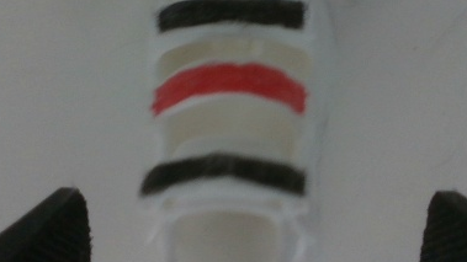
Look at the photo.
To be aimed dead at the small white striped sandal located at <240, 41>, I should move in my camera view up.
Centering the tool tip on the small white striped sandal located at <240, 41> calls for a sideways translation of 2 mm left.
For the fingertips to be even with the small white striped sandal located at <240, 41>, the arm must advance 50 mm.
